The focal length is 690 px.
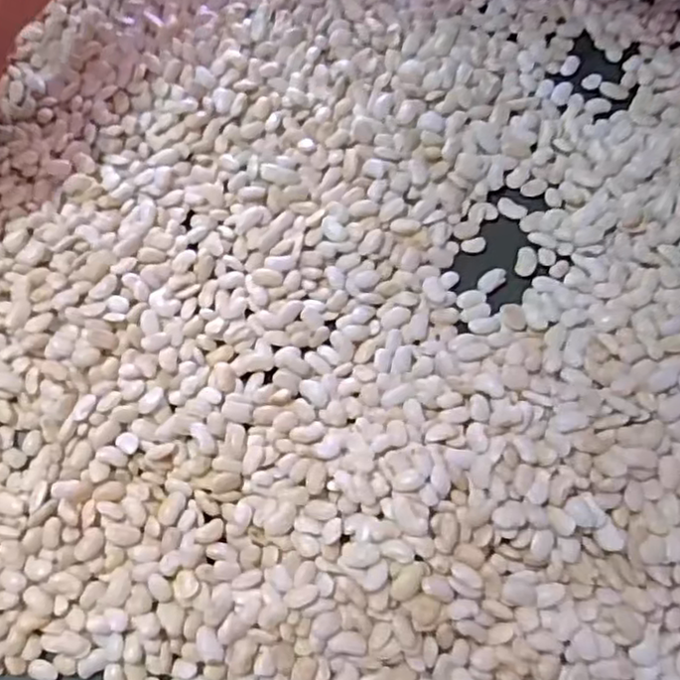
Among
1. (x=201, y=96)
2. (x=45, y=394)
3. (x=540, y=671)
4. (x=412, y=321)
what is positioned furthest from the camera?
(x=201, y=96)

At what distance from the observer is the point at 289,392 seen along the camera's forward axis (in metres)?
0.452

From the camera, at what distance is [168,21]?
556 millimetres

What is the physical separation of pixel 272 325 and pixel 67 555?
20.0cm

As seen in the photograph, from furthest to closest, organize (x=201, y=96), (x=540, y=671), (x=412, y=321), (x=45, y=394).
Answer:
(x=201, y=96), (x=412, y=321), (x=45, y=394), (x=540, y=671)

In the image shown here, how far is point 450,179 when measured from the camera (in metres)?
0.520

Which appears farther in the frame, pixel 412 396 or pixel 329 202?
pixel 329 202

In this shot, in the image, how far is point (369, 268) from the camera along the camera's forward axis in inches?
19.60

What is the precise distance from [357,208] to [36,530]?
12.08 inches

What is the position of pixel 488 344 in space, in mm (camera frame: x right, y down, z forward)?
(96, 4, 469)

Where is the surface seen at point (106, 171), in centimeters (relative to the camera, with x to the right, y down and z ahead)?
(-17.4, -12.5, 50.9)

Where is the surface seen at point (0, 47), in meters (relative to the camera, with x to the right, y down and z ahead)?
(-0.215, -0.185, 0.430)

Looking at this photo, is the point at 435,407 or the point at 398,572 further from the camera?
the point at 435,407

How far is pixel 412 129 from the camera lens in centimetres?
53.4

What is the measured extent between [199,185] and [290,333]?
13.9cm

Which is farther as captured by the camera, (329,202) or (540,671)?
(329,202)

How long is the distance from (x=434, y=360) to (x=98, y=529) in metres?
0.240

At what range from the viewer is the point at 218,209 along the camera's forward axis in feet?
1.687

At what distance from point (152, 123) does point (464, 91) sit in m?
0.239

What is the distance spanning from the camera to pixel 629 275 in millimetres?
490

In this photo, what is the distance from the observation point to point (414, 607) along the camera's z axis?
380 millimetres

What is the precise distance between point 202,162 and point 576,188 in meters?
0.275

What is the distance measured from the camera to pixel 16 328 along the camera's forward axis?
1.485 feet
